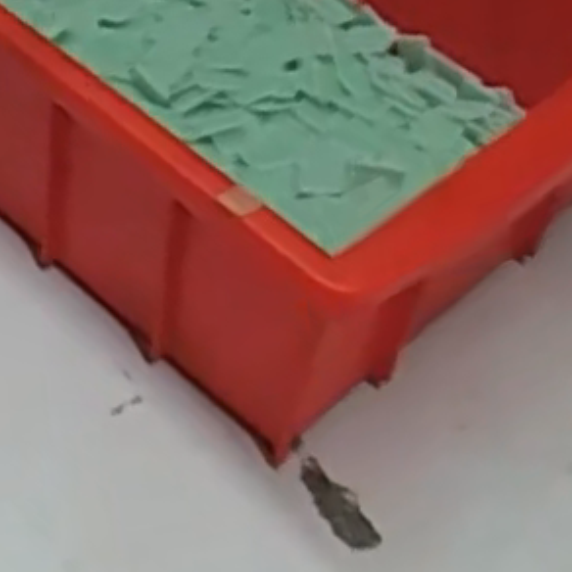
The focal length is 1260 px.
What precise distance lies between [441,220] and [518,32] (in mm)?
106

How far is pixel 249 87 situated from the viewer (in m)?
0.323

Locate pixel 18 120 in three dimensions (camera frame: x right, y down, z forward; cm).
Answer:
(-5.6, -3.5, 26.0)

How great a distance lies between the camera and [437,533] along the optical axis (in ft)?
0.853

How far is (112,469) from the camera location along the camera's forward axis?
258 mm

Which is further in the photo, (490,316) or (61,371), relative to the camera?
(490,316)

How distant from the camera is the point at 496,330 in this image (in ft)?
0.974

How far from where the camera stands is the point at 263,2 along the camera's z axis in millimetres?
343

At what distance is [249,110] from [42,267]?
2.71 inches

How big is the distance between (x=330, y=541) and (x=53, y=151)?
0.315 ft

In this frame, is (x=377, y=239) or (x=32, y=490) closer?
(x=377, y=239)

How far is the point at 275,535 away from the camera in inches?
9.95

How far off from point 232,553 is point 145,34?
0.146m

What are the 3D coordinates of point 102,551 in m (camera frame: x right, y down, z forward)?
(-0.036, 0.051, 0.246)

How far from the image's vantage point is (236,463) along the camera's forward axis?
26.3cm

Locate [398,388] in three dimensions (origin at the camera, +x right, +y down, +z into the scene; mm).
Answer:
(24, 22, 281)

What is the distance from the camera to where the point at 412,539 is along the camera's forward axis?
25.8cm

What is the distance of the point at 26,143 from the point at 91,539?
0.084 m

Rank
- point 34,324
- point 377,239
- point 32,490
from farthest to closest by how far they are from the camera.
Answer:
1. point 34,324
2. point 32,490
3. point 377,239

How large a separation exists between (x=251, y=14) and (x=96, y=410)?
0.423ft

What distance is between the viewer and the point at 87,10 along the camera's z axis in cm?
33.0

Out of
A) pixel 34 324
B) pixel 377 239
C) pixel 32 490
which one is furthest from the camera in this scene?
pixel 34 324
